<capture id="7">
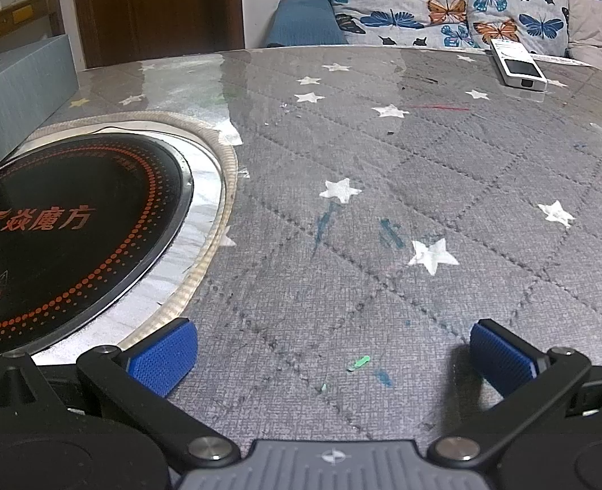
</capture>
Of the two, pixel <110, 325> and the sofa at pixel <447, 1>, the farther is the sofa at pixel <447, 1>.
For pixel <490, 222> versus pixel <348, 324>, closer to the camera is pixel <348, 324>.
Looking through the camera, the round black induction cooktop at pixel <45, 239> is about 22.1 centimetres away.
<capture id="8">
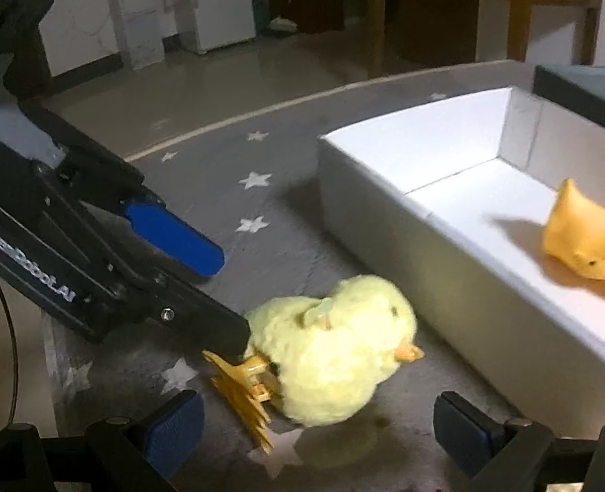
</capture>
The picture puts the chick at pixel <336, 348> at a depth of 15.1 centimetres.
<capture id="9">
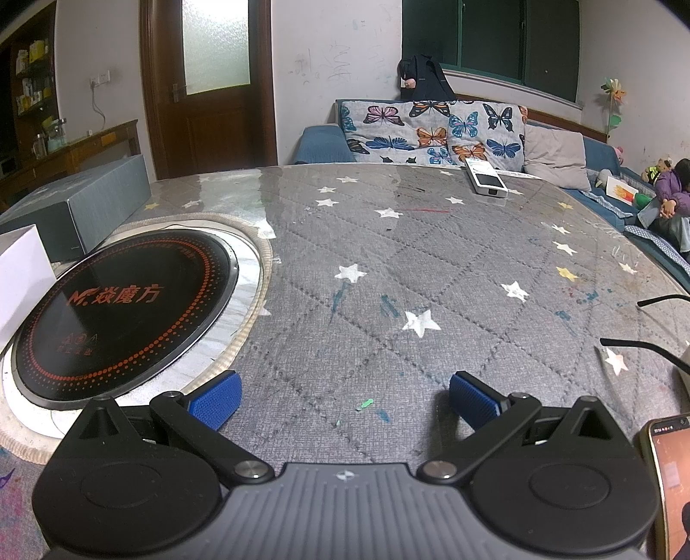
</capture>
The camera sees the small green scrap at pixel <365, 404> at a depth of 14.7 centimetres.
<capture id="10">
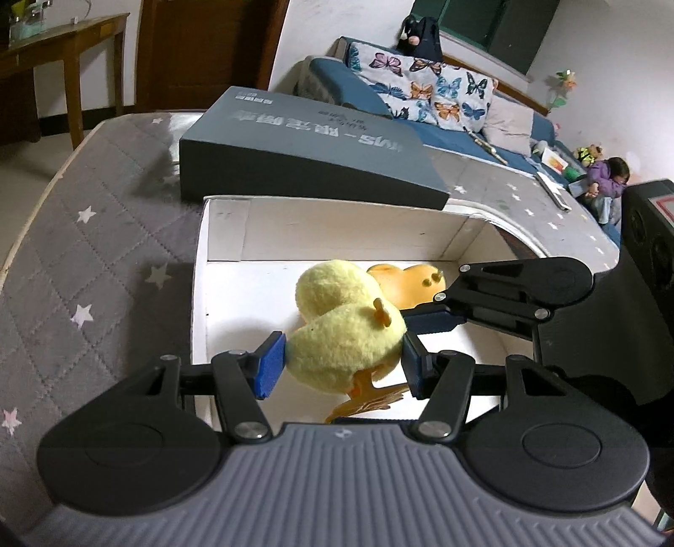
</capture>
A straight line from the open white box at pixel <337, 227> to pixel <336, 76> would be 129.1 centimetres long.
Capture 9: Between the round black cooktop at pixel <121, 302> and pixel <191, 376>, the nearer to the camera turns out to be pixel <191, 376>.
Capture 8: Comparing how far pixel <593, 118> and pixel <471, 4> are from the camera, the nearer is pixel <593, 118>.
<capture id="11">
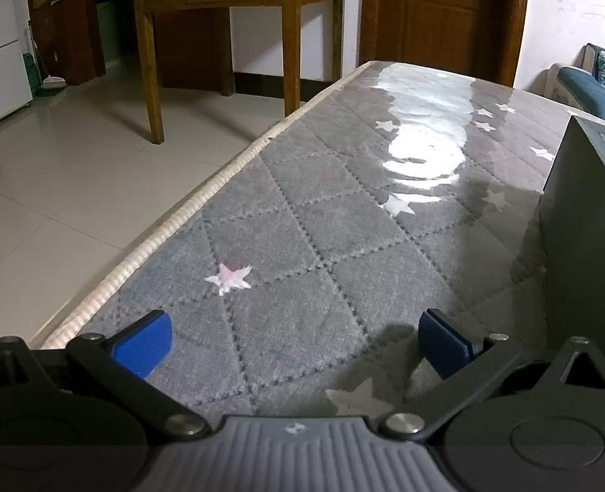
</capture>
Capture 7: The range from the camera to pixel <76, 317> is 17.6 centimetres.
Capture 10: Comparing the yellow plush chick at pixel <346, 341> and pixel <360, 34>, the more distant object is pixel <360, 34>.
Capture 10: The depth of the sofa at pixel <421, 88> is 168.6 centimetres.
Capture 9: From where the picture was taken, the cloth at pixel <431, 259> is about 25.2 centimetres away.
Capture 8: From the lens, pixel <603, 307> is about 21.7 centimetres away.
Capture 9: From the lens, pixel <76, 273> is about 25.5 centimetres away.
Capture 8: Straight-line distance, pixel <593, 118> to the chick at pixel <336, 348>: 32.3 centimetres.
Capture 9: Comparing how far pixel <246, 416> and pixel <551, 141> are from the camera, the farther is pixel <551, 141>.
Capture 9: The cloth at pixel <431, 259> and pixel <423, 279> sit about 3.3 centimetres from each other.
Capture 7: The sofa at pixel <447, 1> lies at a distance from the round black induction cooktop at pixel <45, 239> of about 177.4 centimetres.
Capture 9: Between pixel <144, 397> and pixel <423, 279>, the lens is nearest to pixel <144, 397>.
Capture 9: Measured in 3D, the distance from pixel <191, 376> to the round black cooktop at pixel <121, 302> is 11.8 centimetres.
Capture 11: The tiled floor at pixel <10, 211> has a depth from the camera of 132.9 centimetres.
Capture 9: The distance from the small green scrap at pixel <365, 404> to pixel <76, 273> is 32.8 centimetres.
